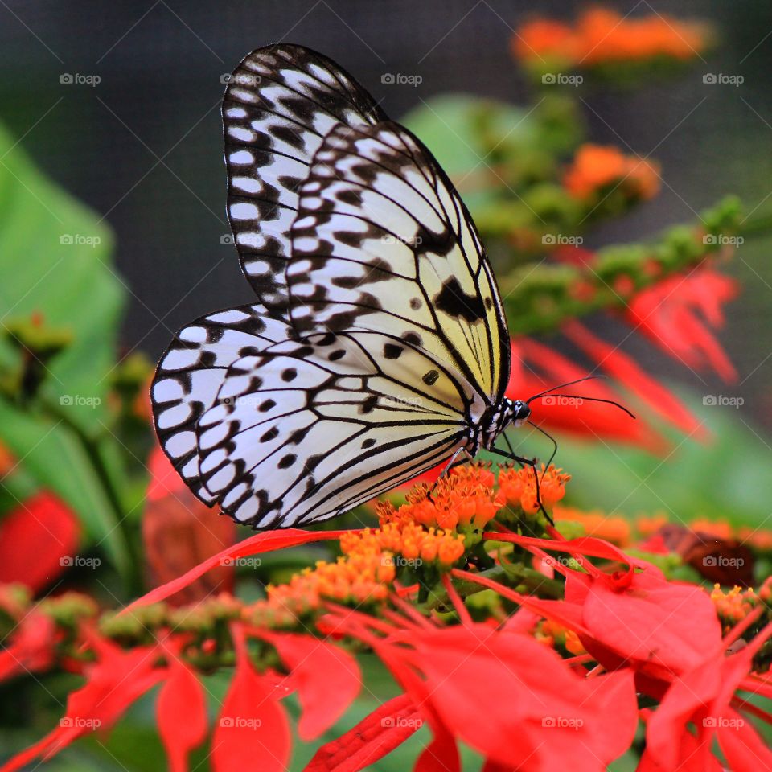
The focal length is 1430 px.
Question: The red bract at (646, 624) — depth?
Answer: I'd say 19.4 cm.

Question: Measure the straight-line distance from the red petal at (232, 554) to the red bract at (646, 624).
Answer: Roughly 6.5 cm.

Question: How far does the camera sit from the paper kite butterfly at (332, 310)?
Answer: The paper kite butterfly at (332, 310) sits about 26.2 cm away.

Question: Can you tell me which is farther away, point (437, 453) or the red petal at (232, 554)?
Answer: Point (437, 453) is the farther one.

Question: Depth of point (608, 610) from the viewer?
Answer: Approximately 19.7 cm.

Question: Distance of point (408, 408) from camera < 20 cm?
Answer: Nope.

